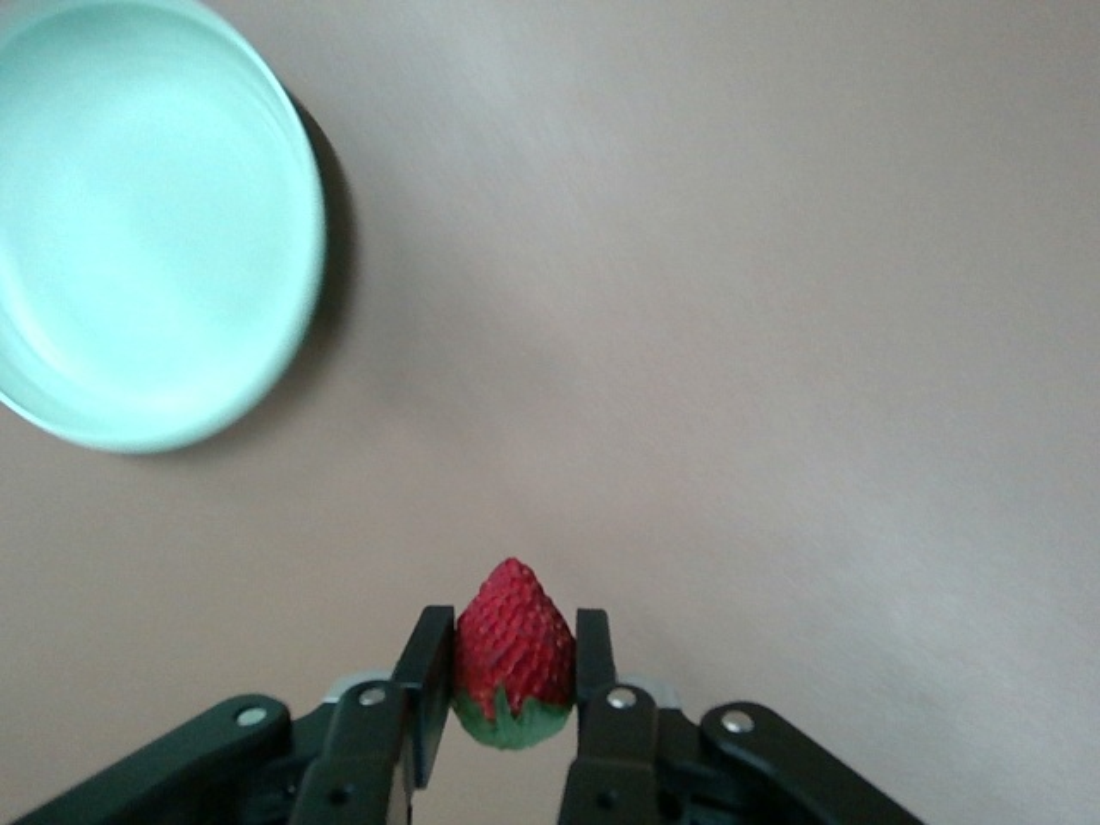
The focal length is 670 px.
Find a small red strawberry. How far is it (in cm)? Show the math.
Location: (513, 640)
Endpoints: (511, 748), (517, 561)
Size in the image = sqrt((517 - 511)^2 + (748 - 561)^2) = 187 px
Physical size: about 4.0 cm
Distance from the camera = focal length * physical size / size in the image = 670 * 4.0 / 187 = 14.3 cm
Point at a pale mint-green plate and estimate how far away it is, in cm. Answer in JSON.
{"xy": [162, 210], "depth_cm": 30.9}
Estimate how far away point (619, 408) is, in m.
0.291
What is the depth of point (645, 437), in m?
0.290
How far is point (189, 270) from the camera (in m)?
0.309
